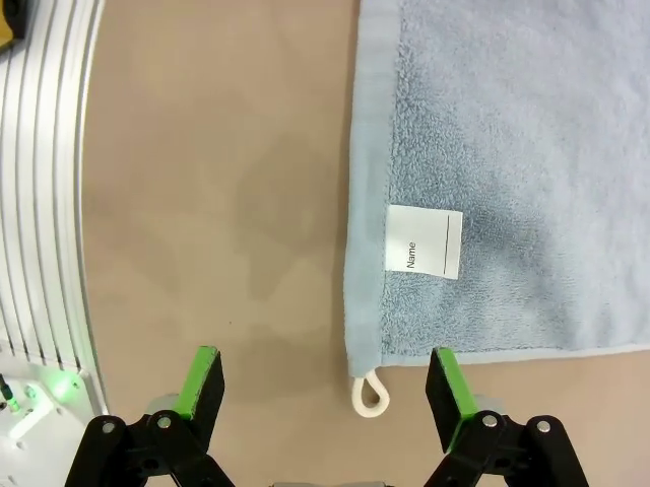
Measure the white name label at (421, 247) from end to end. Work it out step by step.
Real span ≈ 3.1 cm
Endpoints: (419, 273), (426, 208)
Span in pixels = √((426 - 419)² + (273 - 208)²) = 65 px
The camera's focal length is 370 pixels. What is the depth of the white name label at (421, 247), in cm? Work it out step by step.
Depth = focal length × real span / span in pixels = 370 × 3.1 / 65 = 17.6 cm
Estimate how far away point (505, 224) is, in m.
0.164
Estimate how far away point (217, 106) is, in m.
0.148
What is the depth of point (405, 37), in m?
0.141
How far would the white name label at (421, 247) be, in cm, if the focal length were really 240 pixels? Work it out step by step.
Depth = focal length × real span / span in pixels = 240 × 3.1 / 65 = 11.4 cm
